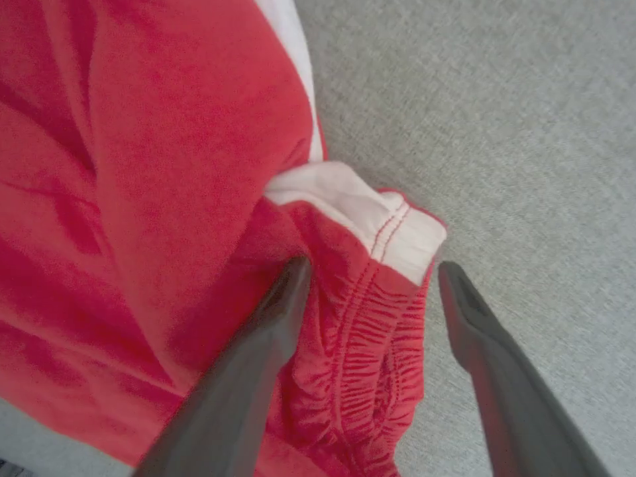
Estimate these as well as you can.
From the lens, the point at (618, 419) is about 15 centimetres away.
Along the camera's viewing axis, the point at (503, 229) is 12 centimetres out.
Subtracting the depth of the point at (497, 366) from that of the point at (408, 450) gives 8 centimetres.
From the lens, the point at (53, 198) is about 11 centimetres away.
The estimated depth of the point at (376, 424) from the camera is 12 centimetres.
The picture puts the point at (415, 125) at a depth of 11 centimetres.
